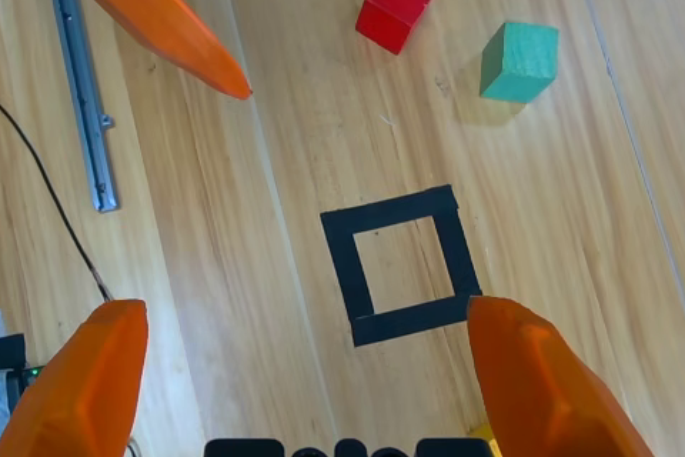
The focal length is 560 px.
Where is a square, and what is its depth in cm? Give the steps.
Pixel: (370, 327)
Endpoints: (387, 200), (419, 330)
Span in pixels = √((419 - 387)² + (330 - 200)²) = 134 px
Physical span ≈ 10.0 cm
Distance = focal length · physical span / span in pixels = 560 · 10.0 / 134 = 41.8 cm
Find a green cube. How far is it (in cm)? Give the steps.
Pixel: (520, 53)
Endpoints: (517, 102), (521, 23)
Span in pixels = √((521 - 517)² + (102 - 23)²) = 79 px
Physical span ≈ 5.6 cm
Distance = focal length · physical span / span in pixels = 560 · 5.6 / 79 = 39.7 cm
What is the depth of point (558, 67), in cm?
44.2
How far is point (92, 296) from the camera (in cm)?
40.1
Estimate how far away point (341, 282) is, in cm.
41.3
